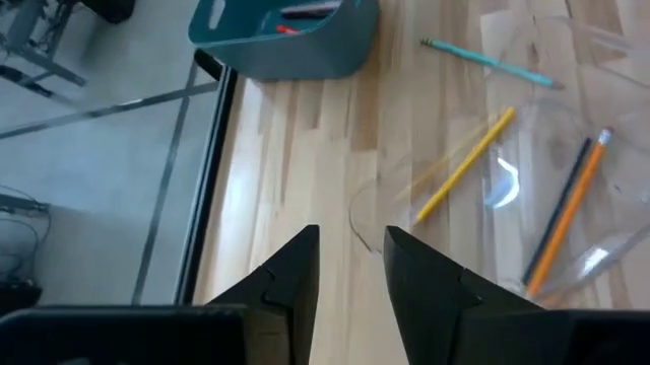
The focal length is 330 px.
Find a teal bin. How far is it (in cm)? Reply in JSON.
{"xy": [284, 46], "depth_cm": 43.2}
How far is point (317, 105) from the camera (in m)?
0.504
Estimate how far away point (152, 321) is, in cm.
3.4
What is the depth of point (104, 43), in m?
3.121
